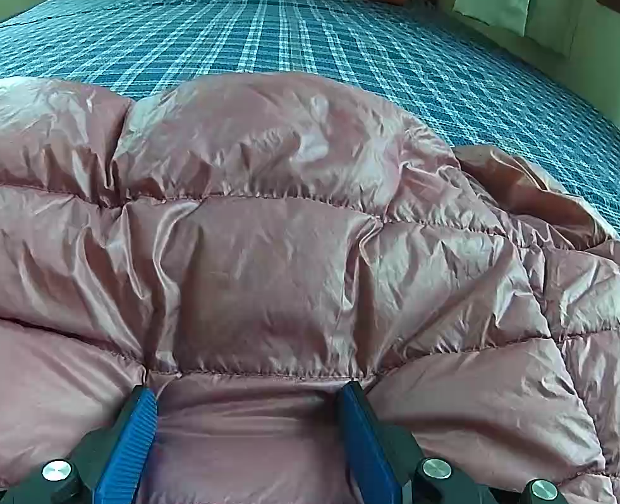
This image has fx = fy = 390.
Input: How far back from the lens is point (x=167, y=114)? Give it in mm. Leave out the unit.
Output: 143
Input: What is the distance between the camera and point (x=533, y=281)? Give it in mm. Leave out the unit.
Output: 149
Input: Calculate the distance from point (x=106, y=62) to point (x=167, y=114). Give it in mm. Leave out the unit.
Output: 295
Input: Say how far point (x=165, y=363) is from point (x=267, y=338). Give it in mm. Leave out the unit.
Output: 33
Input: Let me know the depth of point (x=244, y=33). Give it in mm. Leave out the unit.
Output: 452
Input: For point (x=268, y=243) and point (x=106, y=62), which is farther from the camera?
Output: point (x=106, y=62)
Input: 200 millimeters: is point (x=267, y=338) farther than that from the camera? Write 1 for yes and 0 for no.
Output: 0
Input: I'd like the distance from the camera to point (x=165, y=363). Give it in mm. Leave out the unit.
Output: 109
